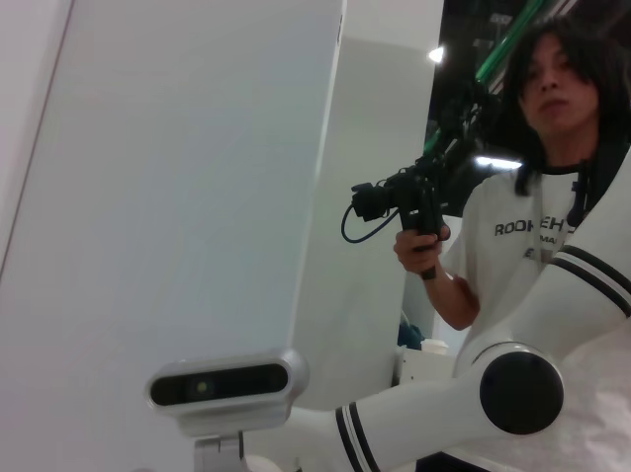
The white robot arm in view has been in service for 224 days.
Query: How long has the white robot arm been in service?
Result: 224 days
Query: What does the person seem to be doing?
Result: Filming with a handheld camera rig
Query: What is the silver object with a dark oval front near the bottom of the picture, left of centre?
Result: It looks like a depth camera mounted on a robot arm.
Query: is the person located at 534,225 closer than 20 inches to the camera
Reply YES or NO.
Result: NO
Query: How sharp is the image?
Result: Somewhat soft and grainy
